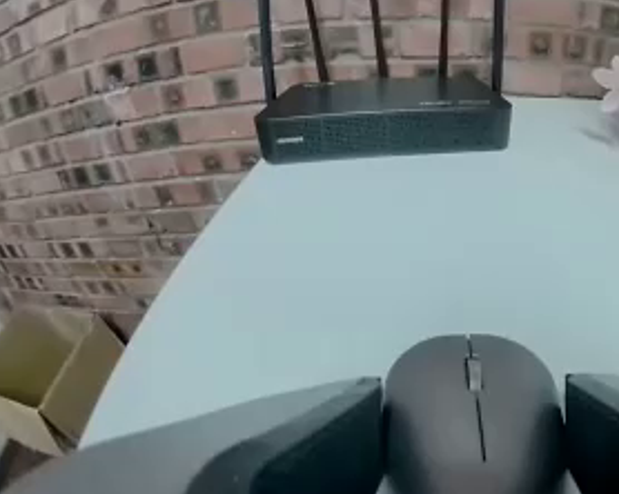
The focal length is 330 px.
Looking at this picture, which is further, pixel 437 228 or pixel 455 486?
pixel 437 228

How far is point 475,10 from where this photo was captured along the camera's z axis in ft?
1.28

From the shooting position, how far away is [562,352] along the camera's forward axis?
0.11m

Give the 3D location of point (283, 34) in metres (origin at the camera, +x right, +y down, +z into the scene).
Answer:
(-0.062, -0.322, 0.496)

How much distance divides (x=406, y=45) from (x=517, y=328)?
47.7cm

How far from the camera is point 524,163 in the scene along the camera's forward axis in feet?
0.83

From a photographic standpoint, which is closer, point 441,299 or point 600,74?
point 441,299

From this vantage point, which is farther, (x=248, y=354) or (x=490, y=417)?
(x=248, y=354)

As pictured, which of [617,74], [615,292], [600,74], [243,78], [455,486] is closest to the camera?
[455,486]

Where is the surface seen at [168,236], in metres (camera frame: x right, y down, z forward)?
(-0.314, -0.018, 0.802)

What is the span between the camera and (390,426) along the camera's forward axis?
0.10 meters

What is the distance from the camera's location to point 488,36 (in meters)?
0.41

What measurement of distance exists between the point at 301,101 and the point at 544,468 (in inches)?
14.19

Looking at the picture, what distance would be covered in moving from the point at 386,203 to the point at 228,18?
457mm

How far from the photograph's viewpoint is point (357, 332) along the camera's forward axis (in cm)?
15.9

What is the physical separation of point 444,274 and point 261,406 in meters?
0.12

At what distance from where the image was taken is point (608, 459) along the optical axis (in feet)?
0.17

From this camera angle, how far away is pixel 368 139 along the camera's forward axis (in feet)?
0.99

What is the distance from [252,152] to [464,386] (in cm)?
59.8

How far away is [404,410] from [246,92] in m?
0.58

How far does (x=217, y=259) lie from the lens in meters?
0.23

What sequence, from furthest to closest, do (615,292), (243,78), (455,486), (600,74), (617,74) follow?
(243,78) > (600,74) > (617,74) > (615,292) > (455,486)

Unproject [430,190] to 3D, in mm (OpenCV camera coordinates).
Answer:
(90, -44, 245)
